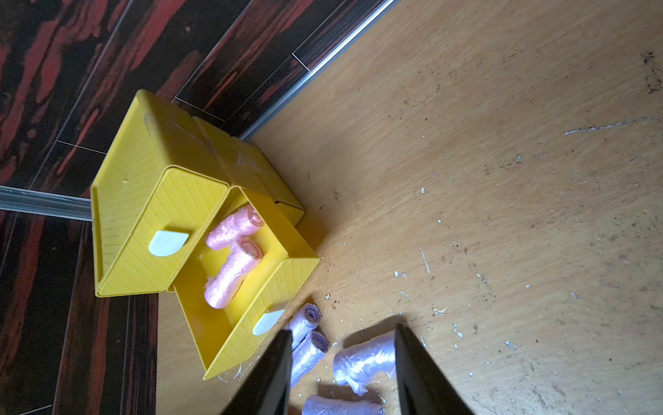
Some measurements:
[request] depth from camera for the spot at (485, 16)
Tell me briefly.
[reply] The distance between the lens and the spot at (485, 16) is 31.8 centimeters.
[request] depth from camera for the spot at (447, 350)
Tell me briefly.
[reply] The distance between the lens and the spot at (447, 350) is 26.9 centimeters.
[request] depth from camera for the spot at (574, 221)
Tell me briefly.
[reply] The distance between the lens and the spot at (574, 221) is 23.0 centimeters.
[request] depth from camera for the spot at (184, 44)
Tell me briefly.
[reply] The distance between the lens and the spot at (184, 44) is 41.0 centimeters.
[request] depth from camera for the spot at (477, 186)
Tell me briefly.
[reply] The distance between the lens and the spot at (477, 186) is 28.4 centimeters.
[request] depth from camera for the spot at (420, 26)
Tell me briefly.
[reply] The distance between the lens and the spot at (420, 26) is 37.2 centimeters.
